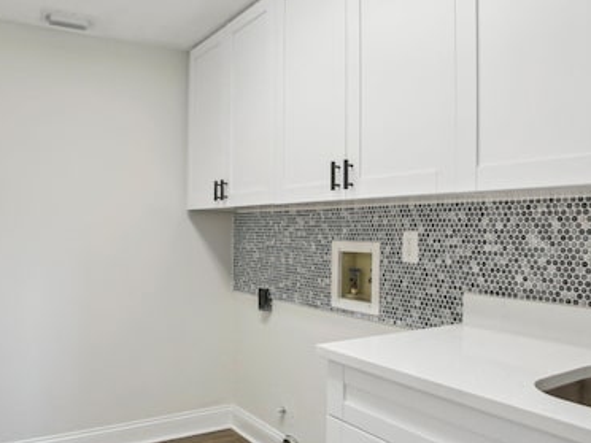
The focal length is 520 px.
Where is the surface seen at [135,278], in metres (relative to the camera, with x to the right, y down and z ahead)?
(-0.98, 0.35, 3.13)

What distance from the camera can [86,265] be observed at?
297cm

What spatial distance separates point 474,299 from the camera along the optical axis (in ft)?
6.12

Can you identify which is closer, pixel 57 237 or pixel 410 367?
pixel 410 367

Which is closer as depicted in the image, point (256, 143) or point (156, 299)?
point (256, 143)

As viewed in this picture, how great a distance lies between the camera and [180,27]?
293cm

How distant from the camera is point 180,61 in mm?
3310

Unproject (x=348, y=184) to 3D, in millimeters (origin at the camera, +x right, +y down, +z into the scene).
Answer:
(197, -137, 1961)

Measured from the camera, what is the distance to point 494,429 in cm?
107

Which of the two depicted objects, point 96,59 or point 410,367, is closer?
point 410,367

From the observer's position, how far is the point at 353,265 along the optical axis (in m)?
2.48

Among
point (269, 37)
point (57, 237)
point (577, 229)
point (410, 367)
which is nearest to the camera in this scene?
point (410, 367)

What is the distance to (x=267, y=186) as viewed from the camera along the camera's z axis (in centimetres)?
246

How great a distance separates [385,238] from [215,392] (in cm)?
177

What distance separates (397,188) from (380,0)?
2.17 feet

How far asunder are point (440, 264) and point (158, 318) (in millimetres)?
1893

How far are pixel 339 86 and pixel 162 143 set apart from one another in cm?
159

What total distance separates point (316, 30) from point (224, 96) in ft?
2.81

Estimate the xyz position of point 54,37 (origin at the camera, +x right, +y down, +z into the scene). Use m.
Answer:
(-1.37, -1.05, 2.90)

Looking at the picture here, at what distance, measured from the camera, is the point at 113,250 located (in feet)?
10.1

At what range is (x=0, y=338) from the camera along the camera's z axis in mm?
2730

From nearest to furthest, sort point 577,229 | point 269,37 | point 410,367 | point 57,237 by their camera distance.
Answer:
point 410,367
point 577,229
point 269,37
point 57,237

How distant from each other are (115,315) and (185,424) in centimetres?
83
